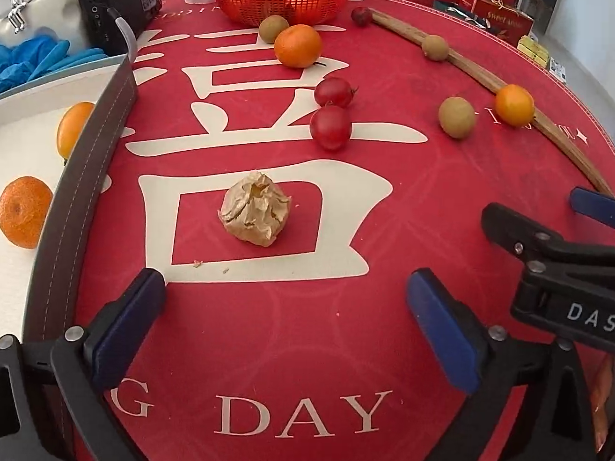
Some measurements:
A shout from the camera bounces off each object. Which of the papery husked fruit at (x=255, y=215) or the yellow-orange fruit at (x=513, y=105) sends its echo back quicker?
The papery husked fruit.
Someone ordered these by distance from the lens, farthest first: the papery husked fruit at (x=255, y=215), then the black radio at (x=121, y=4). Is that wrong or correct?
Wrong.
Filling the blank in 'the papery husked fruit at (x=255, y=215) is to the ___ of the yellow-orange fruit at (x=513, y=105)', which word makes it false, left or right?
Right.
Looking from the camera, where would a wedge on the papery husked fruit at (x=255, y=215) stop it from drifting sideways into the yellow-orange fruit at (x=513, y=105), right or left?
Right.
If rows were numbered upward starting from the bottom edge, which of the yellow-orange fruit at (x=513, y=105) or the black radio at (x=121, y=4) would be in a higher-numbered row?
The black radio.
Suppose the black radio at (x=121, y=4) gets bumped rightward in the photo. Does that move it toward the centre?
Yes.
